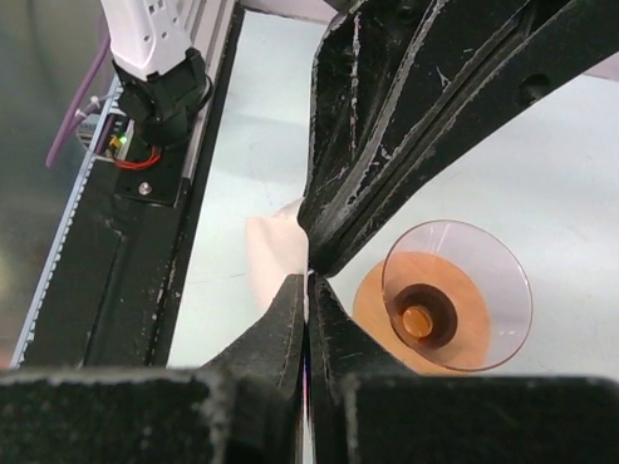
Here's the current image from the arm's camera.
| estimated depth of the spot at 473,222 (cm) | 62.9 |
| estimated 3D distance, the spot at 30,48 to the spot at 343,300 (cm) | 53.3 |
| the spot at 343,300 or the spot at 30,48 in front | spot at 343,300 |
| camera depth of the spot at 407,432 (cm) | 3.2 |
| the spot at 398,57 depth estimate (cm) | 13.9 |
